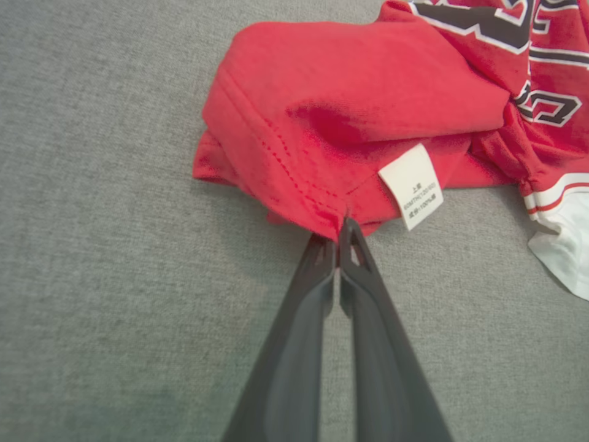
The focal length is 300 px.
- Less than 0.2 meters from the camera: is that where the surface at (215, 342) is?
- Yes
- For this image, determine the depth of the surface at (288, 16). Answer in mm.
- Approx. 181 millimeters
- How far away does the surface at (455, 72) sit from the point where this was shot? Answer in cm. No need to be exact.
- Approx. 14 centimeters
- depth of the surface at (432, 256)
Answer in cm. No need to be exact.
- Approx. 15 centimeters
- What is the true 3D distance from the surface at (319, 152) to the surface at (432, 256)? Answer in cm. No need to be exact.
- Approx. 8 centimeters
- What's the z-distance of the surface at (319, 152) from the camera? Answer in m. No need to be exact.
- Approx. 0.11 meters
